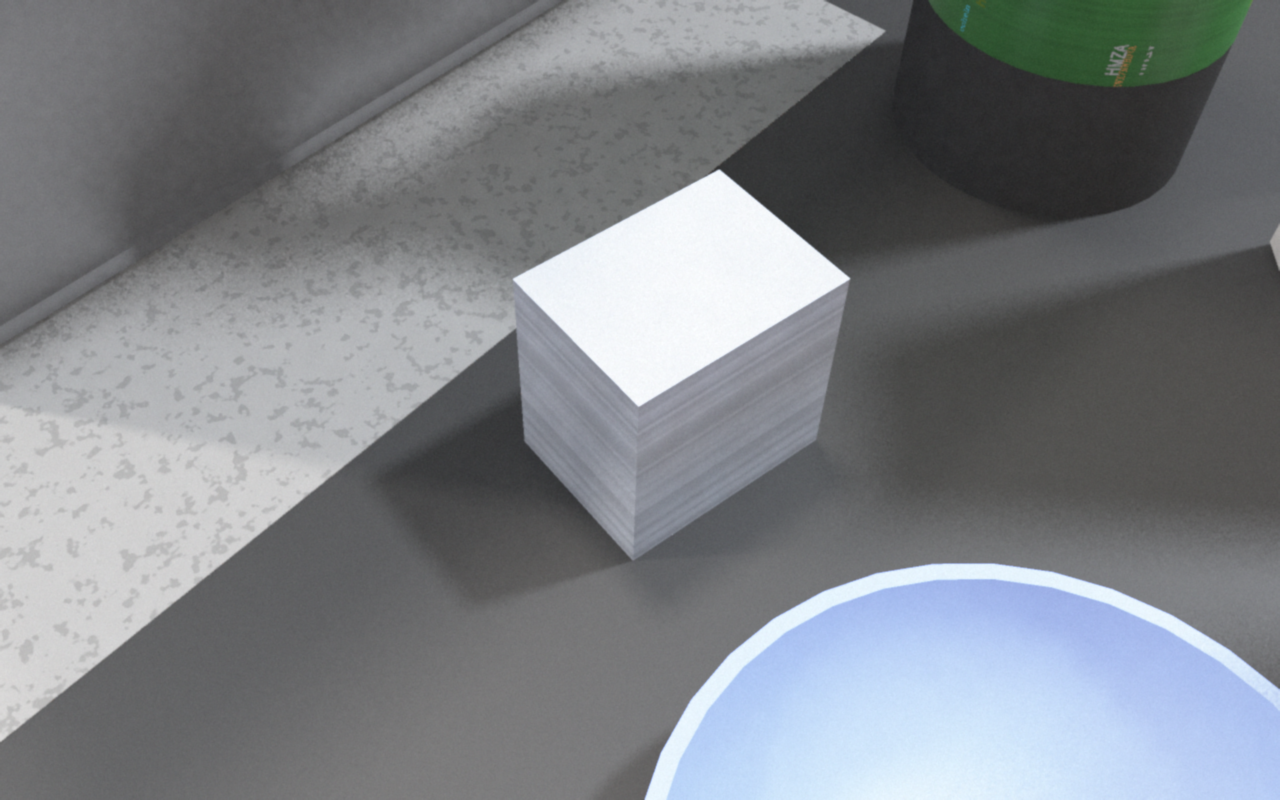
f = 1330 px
Operator: In this photo, does the block at (x=676, y=358) lie less than 12 inches from the point the shot was taken from? (Y/N)
Robot: Y
Operator: Could you figure out which of pixel (x=151, y=142) and pixel (x=657, y=791) is farther away?
Robot: pixel (x=151, y=142)
Operator: Give me the depth of pixel (x=1131, y=113). Measure in inches. A rough figure will do. Say it as you would aloud.
Robot: twelve inches
Operator: How far does the camera sit from pixel (x=142, y=45)? Measure in inches. A rough figure will do. Say it as you would aloud.
Robot: nine inches
Operator: From the camera, how far is pixel (x=753, y=339)? Measure in inches. A rough figure will do. Say it as you would aloud.
Robot: nine inches
Operator: How far is pixel (x=910, y=713) from where the picture was taken? Measure in inches. A rough figure will do. Say it as you would aloud.
Robot: nine inches
Operator: What's the distance from my viewpoint to pixel (x=739, y=670)? Measure in inches. A rough figure will do. Say it as you would aloud.
Robot: eight inches
